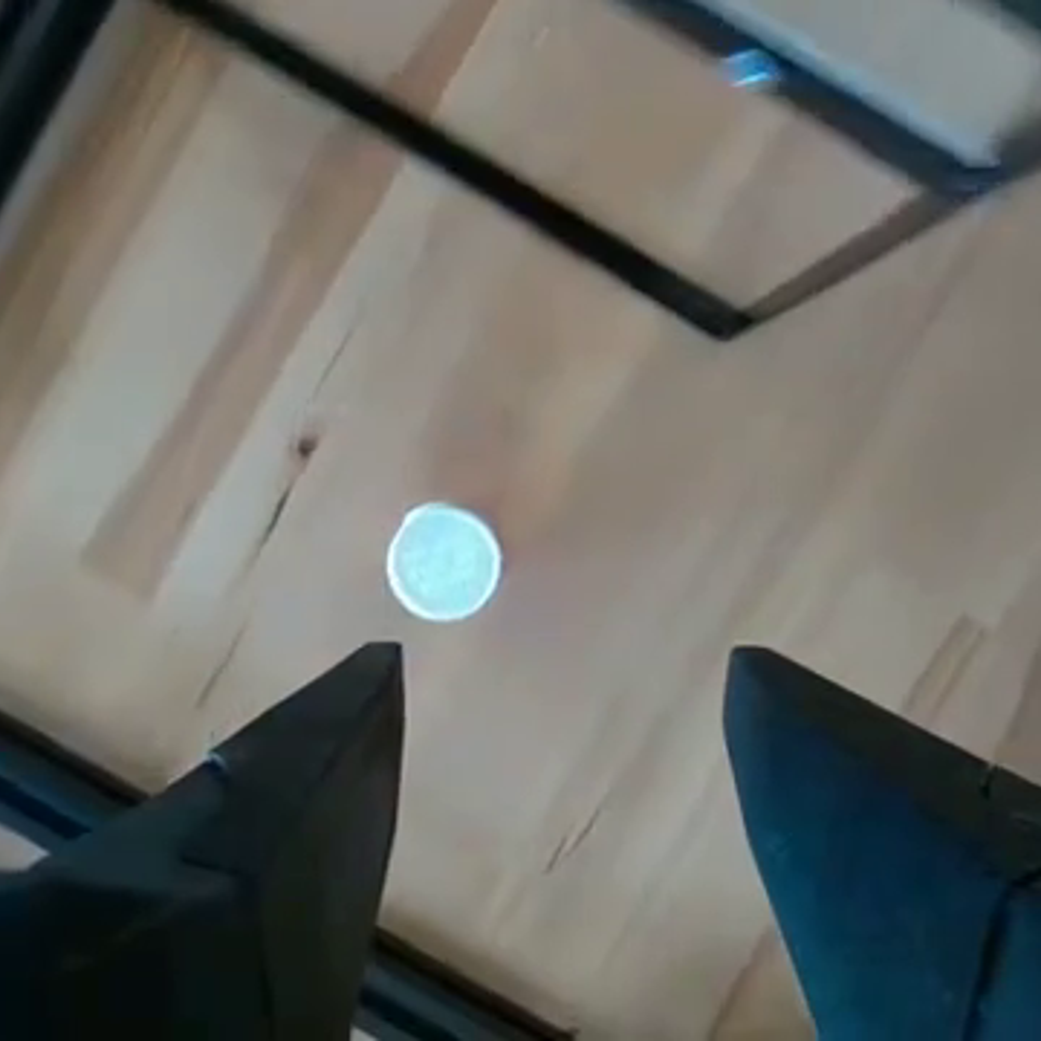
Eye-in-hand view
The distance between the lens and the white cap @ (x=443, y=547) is 22.0 cm.
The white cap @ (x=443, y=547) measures 2.6 cm across.
